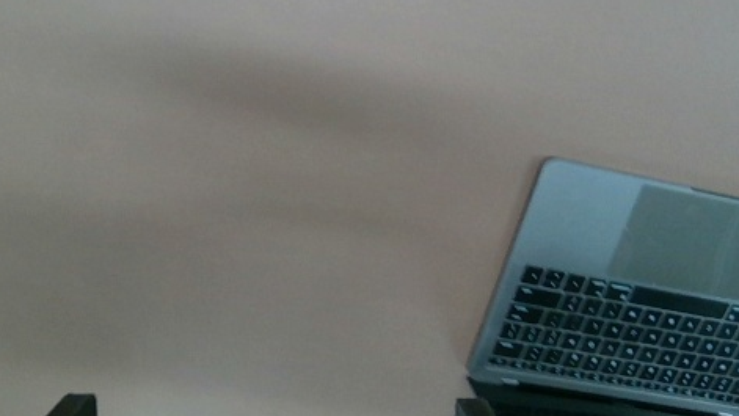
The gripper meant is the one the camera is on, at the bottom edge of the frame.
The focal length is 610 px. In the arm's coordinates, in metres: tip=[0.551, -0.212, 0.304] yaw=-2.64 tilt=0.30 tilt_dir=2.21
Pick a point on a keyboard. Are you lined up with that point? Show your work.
Keyboard: at (571, 325)
Going straight down, the gripper lands at: (284, 106)
Gap right in the picture ≈ 0.241 m
Gap up in the picture ≈ -0.198 m
Picture right, in the arm's axes = (cos(yaw), sin(yaw)) = (cos(-2.64), sin(-2.64)) = (-0.877, -0.481)
Picture up, in the arm's axes = (-sin(yaw), cos(yaw)) = (0.481, -0.877)
Move = gap right · picture right + gap up · picture up = 0.241 · (-0.877, -0.481) + (-0.198) · (0.481, -0.877) = (-0.307, 0.058) m
Goal = tip + move = (0.551, -0.212) + (-0.307, 0.058) = (0.244, -0.154) m
Distance to move = √((-0.307)² + 0.058²) = 0.312 m
Lined up (within 0.02 m)? 0.312 ≥ 0.02, so no
